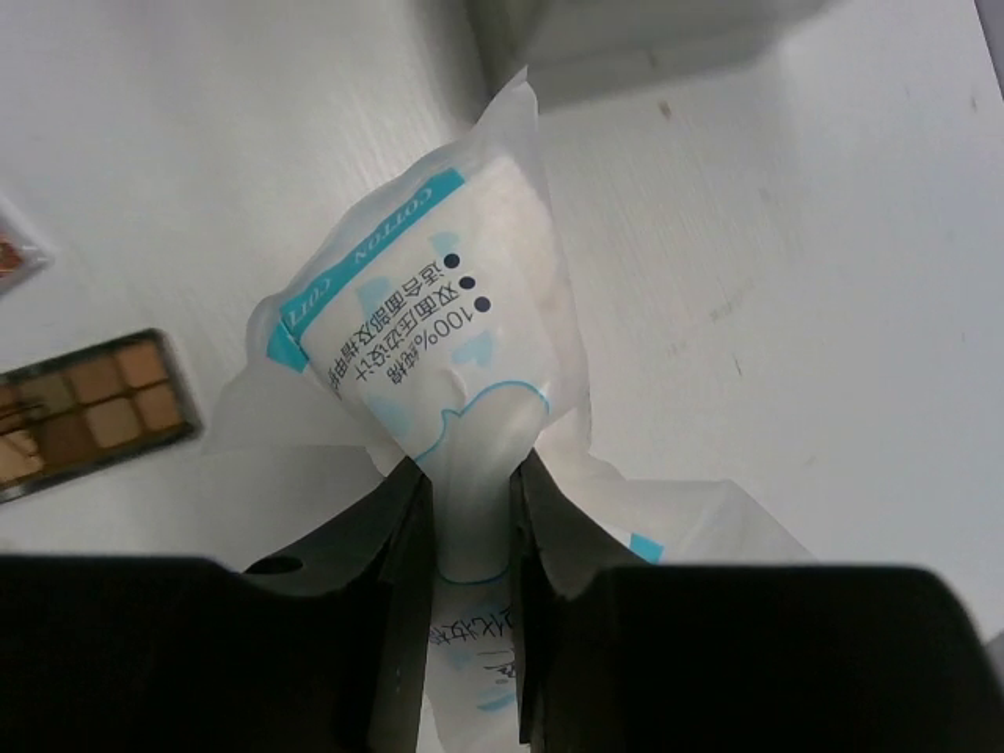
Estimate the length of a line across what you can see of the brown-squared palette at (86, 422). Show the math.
Actual size ≈ 5.1 cm
Opposite edges: (64, 356), (101, 466)
Size in pixels = √((101 − 64)² + (466 − 356)²) = 116 px
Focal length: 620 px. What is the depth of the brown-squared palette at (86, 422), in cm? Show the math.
Distance from the camera = focal length × actual size ÷ size in pixels = 620 × 5.1 ÷ 116 = 27.3 cm
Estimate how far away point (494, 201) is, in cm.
12.2
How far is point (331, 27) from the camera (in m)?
0.286
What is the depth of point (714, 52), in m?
0.317
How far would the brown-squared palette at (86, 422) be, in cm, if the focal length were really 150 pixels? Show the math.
Distance from the camera = focal length × actual size ÷ size in pixels = 150 × 5.1 ÷ 116 = 6.6 cm
